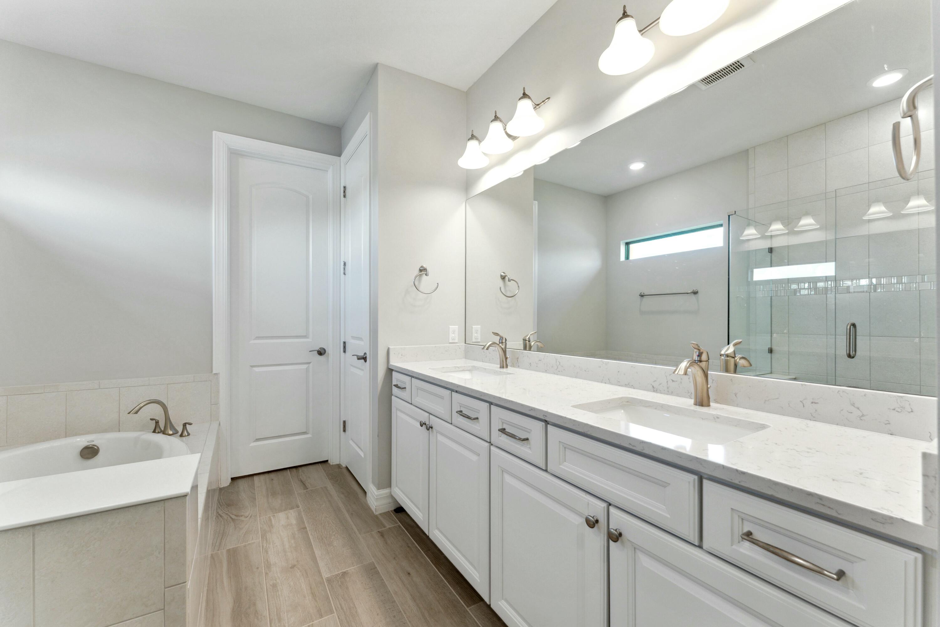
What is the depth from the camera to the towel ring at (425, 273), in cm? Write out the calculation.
Edges: (418, 268), (436, 290)
Physical size parallel to the image plane ≈ 18.8 cm
Size in pixels = √((436 − 418)² + (290 − 268)²) = 28 px
Focal length ≈ 370 px
Depth = focal length × physical size / size in pixels = 370 × 18.8 / 28 = 248.4 cm
